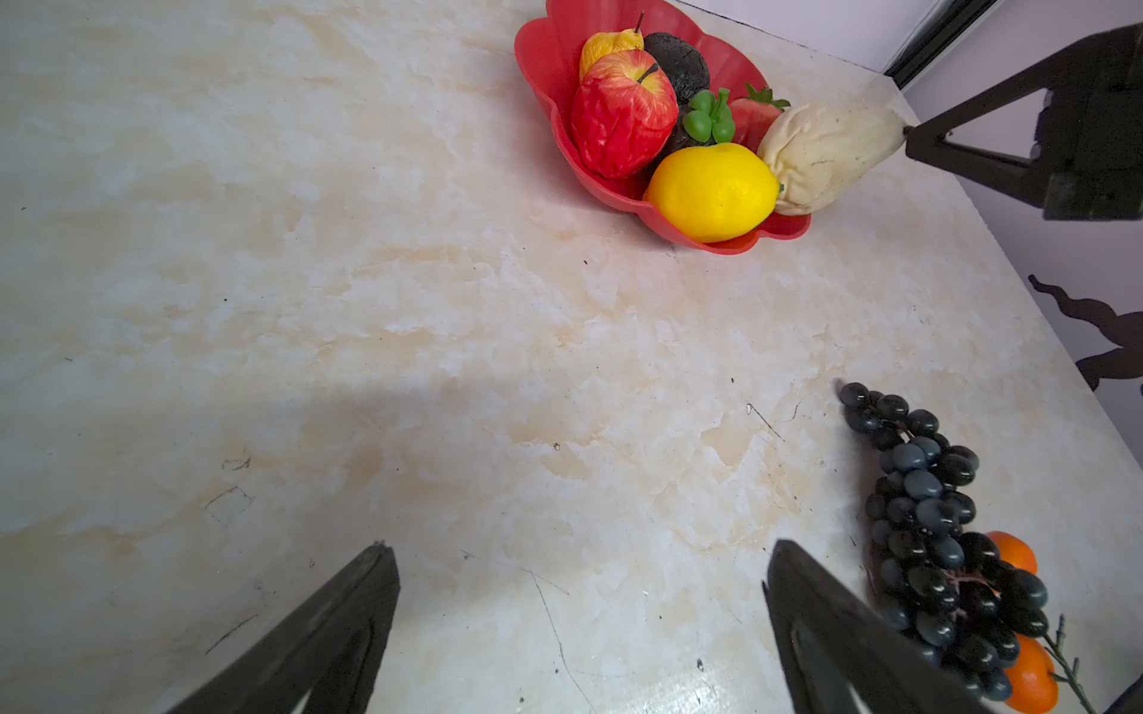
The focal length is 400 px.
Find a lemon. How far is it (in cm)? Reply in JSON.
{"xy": [712, 189], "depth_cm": 24.5}
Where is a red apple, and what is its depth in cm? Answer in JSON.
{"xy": [625, 107], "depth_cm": 25.8}
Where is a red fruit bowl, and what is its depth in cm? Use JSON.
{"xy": [549, 40], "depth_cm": 28.8}
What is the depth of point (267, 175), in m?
0.220
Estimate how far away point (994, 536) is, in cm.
27.0
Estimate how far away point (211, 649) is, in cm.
14.5
